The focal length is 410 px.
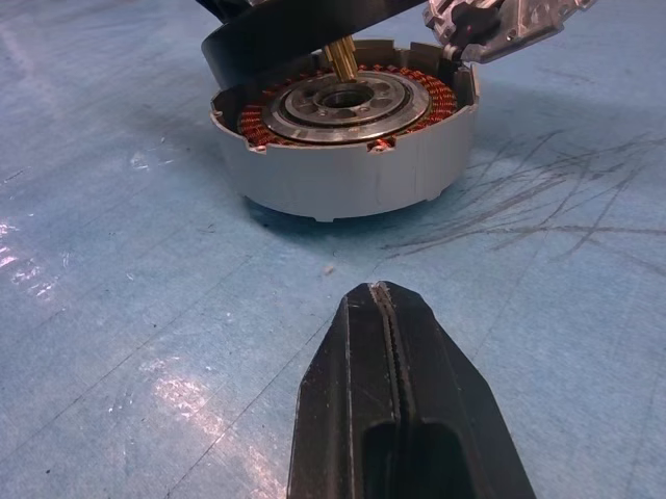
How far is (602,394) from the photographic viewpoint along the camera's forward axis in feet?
0.31

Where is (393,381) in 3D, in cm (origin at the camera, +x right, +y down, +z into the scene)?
(1.1, 2.1, 6.6)

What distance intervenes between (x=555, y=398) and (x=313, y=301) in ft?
0.22

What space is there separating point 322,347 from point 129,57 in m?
0.33

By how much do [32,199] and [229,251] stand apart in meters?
0.10

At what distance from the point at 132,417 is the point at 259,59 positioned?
0.10 meters

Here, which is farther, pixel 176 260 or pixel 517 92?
pixel 517 92

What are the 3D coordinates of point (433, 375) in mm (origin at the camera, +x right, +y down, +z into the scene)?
(17, 20, 66)

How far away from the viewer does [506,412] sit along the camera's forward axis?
0.09 m

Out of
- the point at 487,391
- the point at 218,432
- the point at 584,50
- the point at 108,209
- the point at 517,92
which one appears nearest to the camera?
the point at 487,391

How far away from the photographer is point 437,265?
12.8cm

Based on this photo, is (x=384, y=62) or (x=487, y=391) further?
(x=384, y=62)

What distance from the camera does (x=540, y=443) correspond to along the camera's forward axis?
0.09 m

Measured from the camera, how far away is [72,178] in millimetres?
188

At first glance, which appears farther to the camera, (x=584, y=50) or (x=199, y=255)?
(x=584, y=50)

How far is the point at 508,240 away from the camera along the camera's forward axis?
0.433ft

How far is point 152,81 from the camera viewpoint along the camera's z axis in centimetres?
26.7

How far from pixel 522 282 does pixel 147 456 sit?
0.11m

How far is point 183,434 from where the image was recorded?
0.10 meters

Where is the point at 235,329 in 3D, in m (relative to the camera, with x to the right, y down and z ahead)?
(-0.027, 0.022, 0.119)

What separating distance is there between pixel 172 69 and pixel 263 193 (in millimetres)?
202

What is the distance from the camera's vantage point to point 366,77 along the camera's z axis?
0.16 m

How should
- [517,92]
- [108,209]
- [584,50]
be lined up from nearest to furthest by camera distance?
[108,209], [517,92], [584,50]
